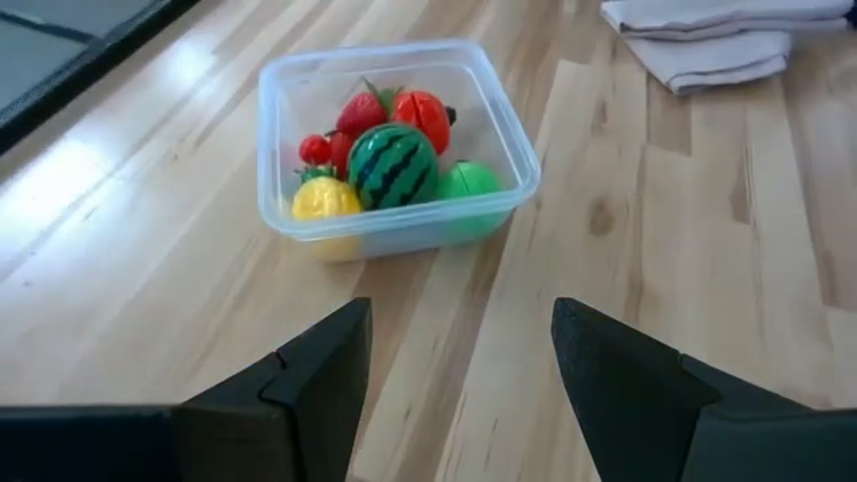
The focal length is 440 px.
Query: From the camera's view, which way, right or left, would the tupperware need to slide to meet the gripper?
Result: right
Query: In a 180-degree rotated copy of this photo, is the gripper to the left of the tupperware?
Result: yes
